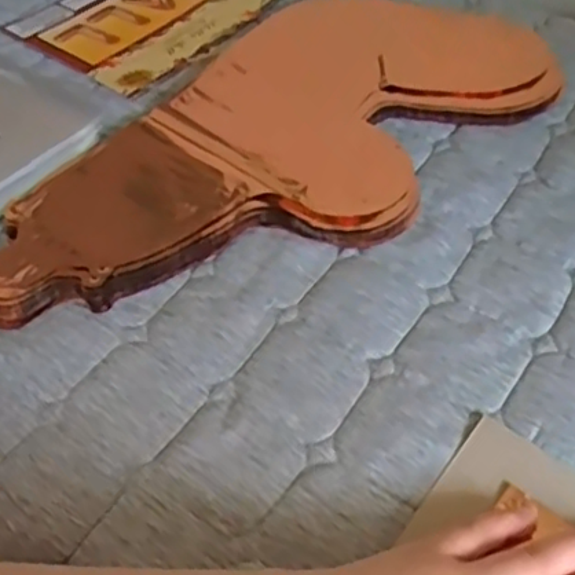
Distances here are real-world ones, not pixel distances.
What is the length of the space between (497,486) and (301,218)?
0.686ft

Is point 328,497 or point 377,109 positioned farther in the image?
point 377,109

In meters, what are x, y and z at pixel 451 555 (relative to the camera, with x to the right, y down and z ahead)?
(0.072, 0.118, 0.343)

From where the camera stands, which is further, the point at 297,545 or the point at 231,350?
the point at 231,350

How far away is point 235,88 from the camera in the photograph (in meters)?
0.60

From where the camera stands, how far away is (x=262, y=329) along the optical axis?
454 mm

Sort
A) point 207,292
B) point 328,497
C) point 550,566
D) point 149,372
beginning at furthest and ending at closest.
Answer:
point 207,292 → point 149,372 → point 328,497 → point 550,566

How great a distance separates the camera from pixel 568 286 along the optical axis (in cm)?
47.0

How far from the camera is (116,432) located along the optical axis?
40.5 centimetres

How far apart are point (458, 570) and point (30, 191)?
355mm

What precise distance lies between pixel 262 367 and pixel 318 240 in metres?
0.10

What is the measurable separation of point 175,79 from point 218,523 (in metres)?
0.38

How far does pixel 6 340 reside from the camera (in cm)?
44.8

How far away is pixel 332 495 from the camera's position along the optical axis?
1.258 feet

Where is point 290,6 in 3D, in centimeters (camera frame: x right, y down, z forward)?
(0.3, -24.7, 68.1)

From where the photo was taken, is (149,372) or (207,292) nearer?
(149,372)

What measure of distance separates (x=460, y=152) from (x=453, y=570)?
1.032ft

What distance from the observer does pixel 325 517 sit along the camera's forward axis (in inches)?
14.81

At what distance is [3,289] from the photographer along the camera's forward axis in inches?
17.93

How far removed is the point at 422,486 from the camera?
1.266 ft

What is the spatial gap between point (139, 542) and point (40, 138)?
0.997 feet

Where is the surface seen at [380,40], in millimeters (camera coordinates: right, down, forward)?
(75, -199, 626)

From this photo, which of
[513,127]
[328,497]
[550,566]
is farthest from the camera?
[513,127]
